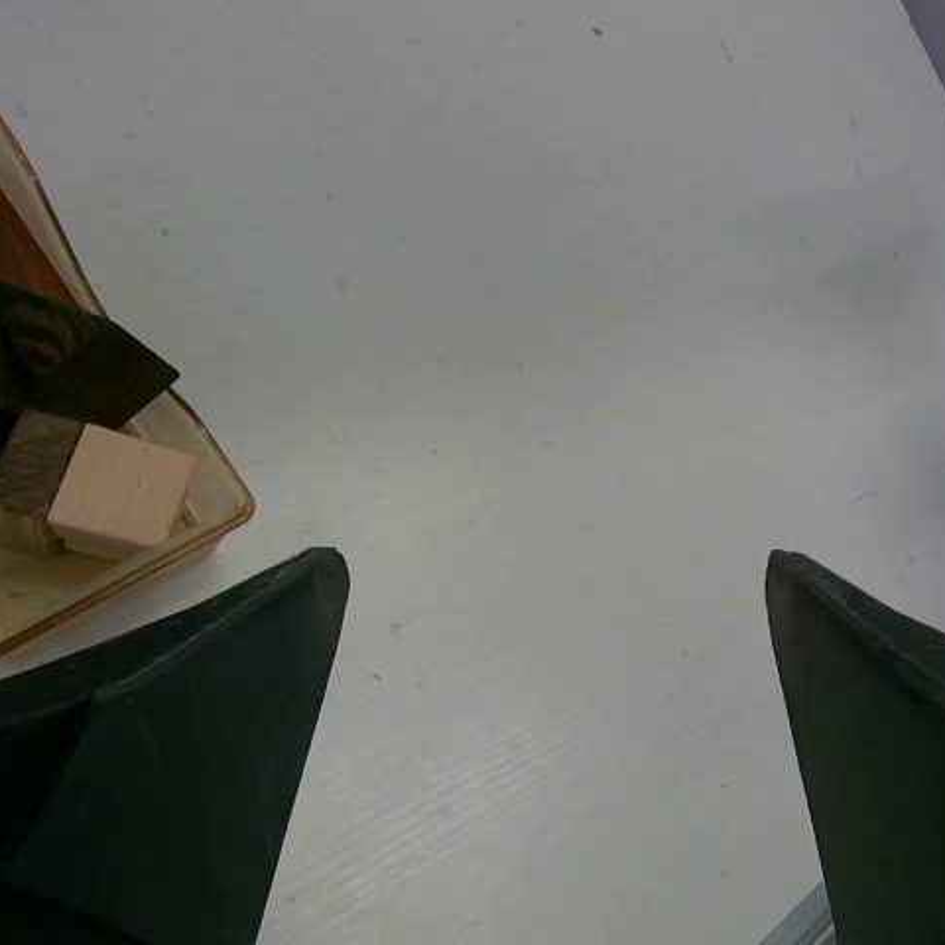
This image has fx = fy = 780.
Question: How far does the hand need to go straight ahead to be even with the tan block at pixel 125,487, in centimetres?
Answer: About 5.4 centimetres, forward only.

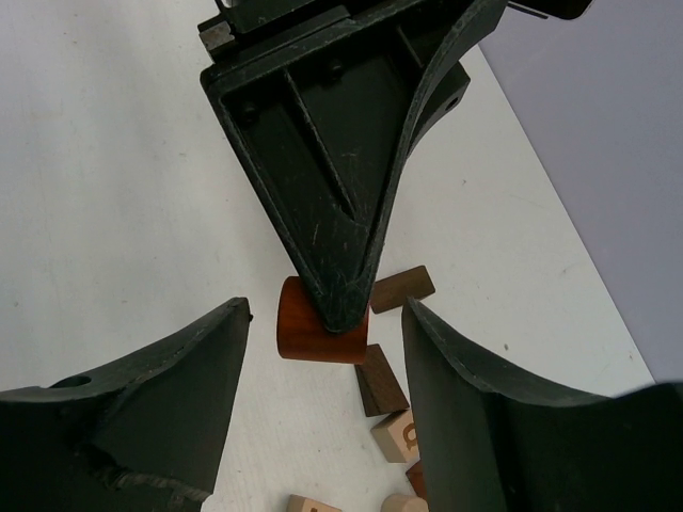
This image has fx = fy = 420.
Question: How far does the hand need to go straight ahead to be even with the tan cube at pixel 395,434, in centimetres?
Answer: About 1.9 centimetres, forward only.

